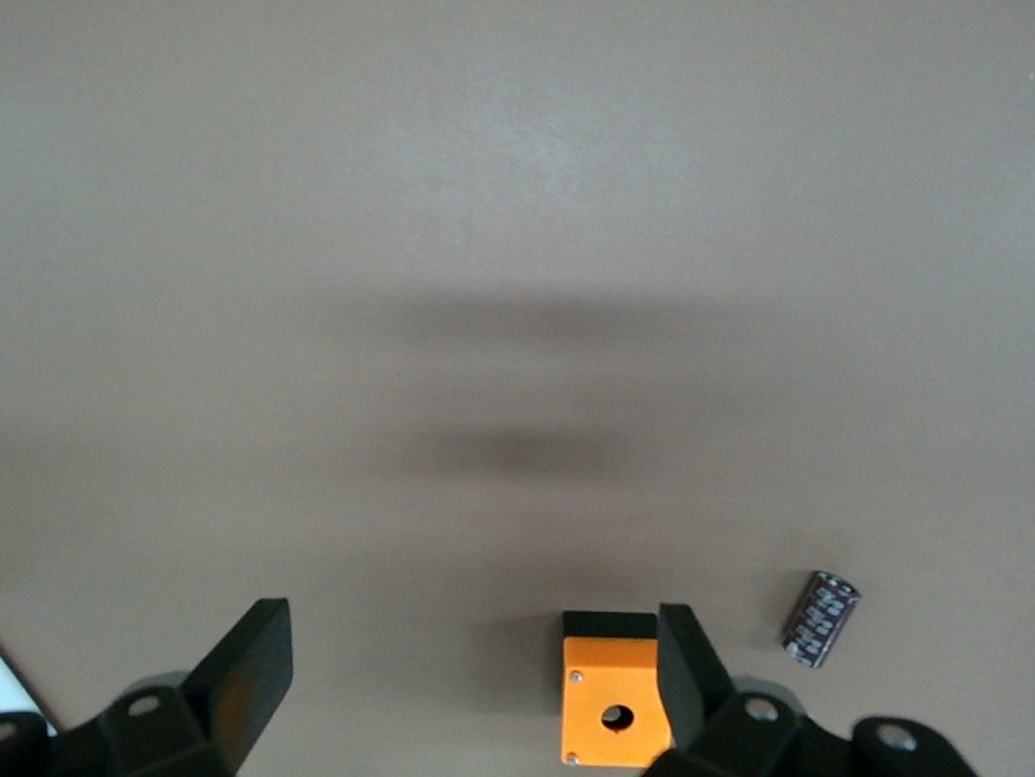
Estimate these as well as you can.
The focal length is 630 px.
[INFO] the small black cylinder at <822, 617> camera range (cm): 43
